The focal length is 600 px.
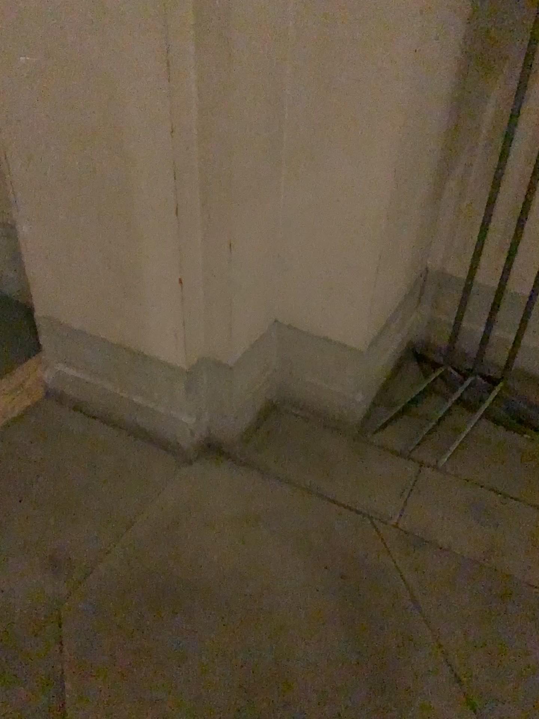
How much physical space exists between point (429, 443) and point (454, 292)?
58cm

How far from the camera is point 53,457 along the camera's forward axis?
183cm

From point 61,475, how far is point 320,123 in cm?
122

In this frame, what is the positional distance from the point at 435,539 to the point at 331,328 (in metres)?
0.65

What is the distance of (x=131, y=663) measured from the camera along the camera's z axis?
4.41 feet

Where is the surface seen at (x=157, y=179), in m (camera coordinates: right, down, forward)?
(-0.25, -0.39, 1.36)

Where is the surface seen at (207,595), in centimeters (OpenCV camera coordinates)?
(-15, 60, 149)

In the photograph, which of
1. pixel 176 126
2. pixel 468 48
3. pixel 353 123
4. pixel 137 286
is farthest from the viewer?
pixel 468 48

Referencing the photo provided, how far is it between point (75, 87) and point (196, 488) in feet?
3.62

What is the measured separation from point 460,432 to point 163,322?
1.04 metres

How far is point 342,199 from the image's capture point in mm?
1543

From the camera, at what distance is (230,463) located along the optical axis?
185 centimetres

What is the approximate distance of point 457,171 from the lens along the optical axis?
6.33ft

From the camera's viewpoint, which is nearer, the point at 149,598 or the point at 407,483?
the point at 149,598

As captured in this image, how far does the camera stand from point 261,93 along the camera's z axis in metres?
1.39

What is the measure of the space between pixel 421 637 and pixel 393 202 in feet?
3.54

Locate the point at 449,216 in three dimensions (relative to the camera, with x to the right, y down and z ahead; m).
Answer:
(0.60, -0.45, 2.00)

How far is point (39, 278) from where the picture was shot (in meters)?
1.77

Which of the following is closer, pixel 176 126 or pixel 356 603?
pixel 176 126

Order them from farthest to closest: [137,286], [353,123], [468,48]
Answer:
1. [468,48]
2. [137,286]
3. [353,123]

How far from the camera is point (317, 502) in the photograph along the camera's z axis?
1.73 meters

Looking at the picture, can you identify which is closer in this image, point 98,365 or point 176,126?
point 176,126

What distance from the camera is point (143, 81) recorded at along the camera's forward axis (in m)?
1.24
